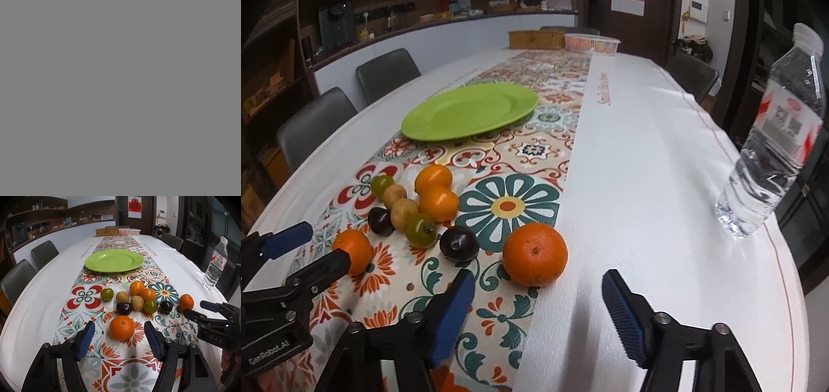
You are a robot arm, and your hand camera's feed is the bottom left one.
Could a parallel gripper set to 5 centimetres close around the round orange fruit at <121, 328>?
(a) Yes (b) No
a

